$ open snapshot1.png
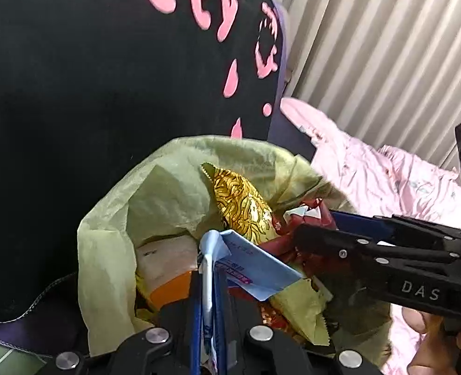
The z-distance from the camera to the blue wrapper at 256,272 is 14.6 cm.
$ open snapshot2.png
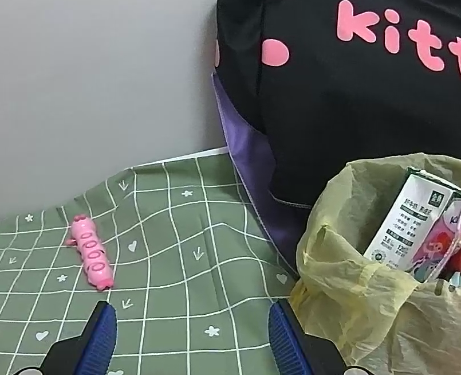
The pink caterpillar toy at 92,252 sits 42.1 cm from the camera.
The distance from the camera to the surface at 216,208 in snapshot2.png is 43.6 cm.
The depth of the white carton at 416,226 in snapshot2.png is 30.2 cm.
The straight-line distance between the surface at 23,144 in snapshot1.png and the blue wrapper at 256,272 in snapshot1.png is 14.4 cm.
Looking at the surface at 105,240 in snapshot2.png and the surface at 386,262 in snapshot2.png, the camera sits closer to the surface at 386,262 in snapshot2.png.
